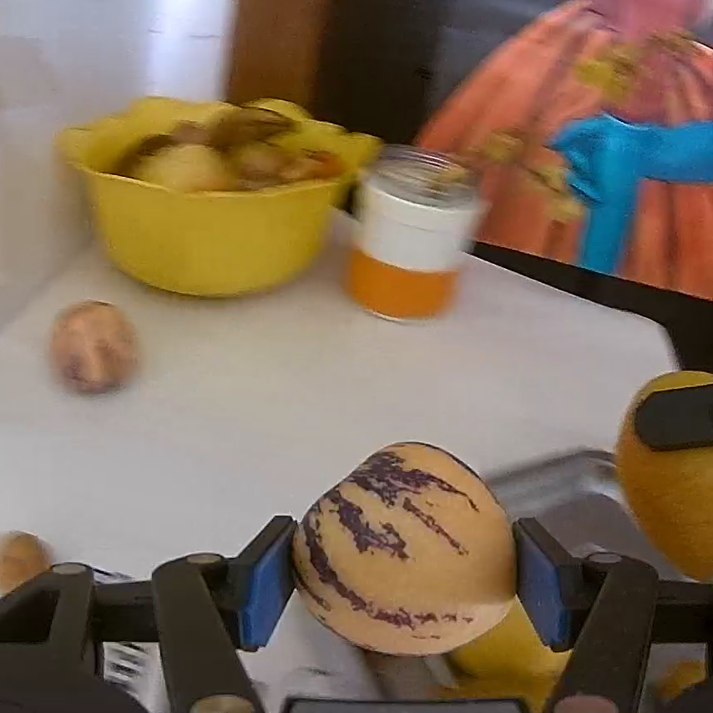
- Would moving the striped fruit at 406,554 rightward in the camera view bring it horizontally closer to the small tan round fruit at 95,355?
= no
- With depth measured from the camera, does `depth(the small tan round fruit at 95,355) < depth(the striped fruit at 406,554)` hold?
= no
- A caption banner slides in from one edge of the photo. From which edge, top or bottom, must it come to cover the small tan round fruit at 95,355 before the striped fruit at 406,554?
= top
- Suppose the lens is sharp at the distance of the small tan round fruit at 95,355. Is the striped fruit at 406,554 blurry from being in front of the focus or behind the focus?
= in front of the focus
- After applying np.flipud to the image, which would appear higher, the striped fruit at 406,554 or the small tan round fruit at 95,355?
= the striped fruit
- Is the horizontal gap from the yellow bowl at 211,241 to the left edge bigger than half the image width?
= no
